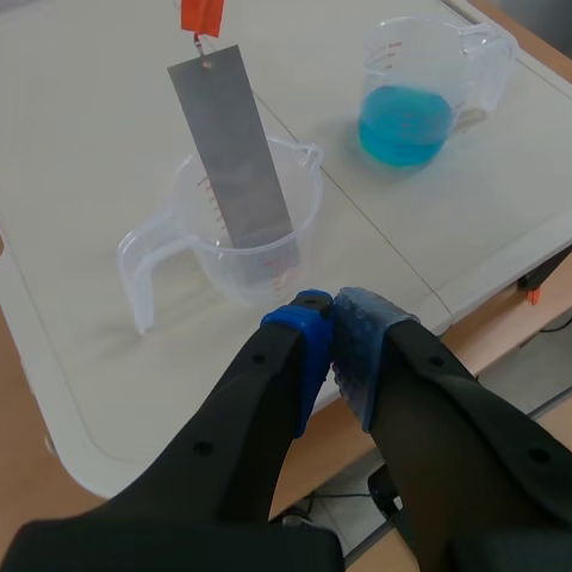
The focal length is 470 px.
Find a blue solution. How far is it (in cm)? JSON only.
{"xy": [404, 124], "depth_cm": 35.8}
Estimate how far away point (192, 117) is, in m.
0.284
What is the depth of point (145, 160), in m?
0.404
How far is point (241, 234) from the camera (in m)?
0.325
